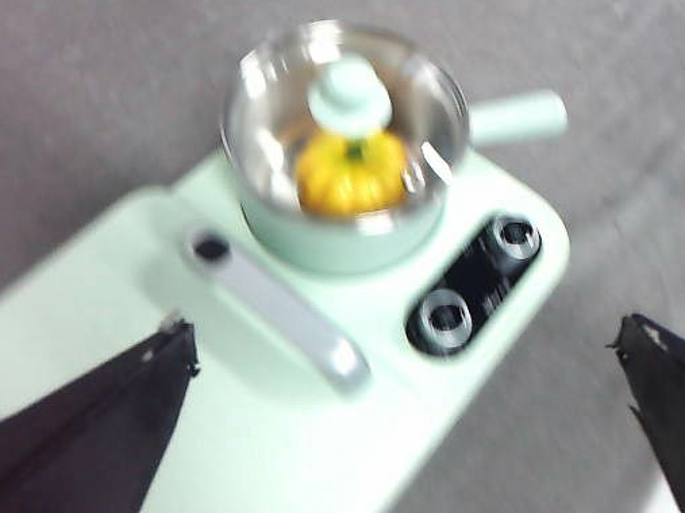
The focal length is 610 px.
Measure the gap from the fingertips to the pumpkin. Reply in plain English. 292 mm from the fingertips.
